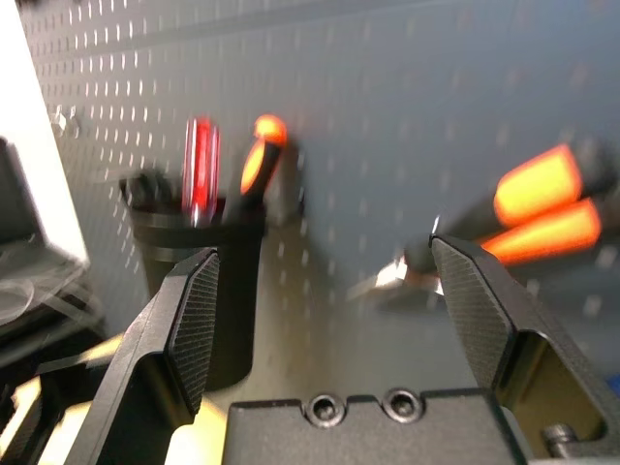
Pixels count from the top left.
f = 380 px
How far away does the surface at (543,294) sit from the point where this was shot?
I'd say 19.4cm.
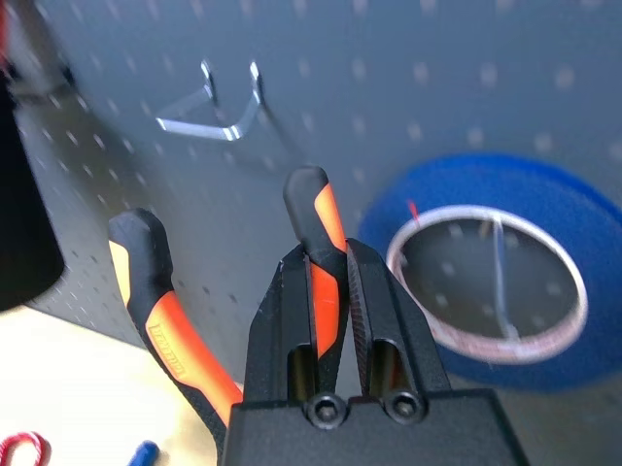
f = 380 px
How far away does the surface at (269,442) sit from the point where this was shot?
I'd say 6.1cm.
